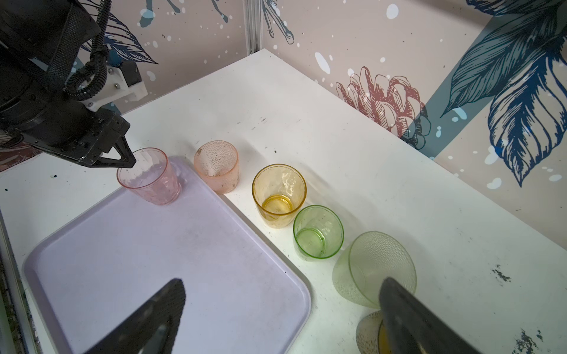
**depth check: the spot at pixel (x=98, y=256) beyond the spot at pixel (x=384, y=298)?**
Yes.

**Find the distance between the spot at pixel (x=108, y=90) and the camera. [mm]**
Around 262 millimeters.

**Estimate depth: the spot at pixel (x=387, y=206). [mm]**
Around 399 millimeters.

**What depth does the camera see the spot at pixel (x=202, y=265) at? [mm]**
Around 322 millimeters.

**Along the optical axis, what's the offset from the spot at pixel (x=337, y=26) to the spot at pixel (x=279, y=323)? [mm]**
Around -194 millimeters.

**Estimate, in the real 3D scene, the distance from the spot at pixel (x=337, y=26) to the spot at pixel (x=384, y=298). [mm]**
Around 559 millimeters.

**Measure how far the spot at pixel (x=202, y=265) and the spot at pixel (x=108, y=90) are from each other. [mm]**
Around 269 millimeters.

